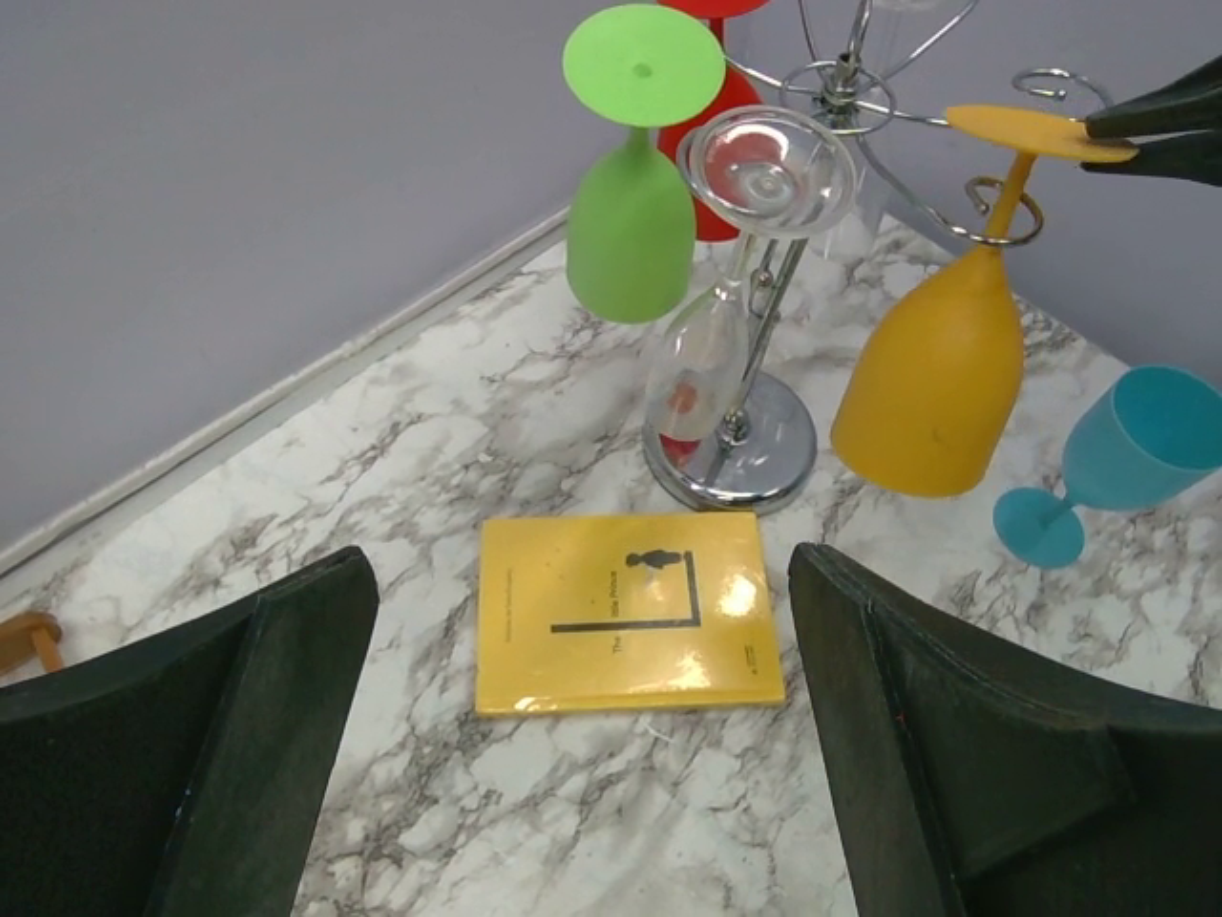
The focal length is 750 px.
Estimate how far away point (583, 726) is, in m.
0.521
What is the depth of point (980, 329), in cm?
33.7
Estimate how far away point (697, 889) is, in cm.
47.4
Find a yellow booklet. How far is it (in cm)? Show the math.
Pixel: (608, 612)
Opposite edges: (477, 617), (769, 609)
Size in pixels = √((769 - 477)² + (617 - 609)²) = 292 px
True size ≈ 21.5 cm
Depth = focal length · true size / size in pixels = 750 · 21.5 / 292 = 55.2 cm
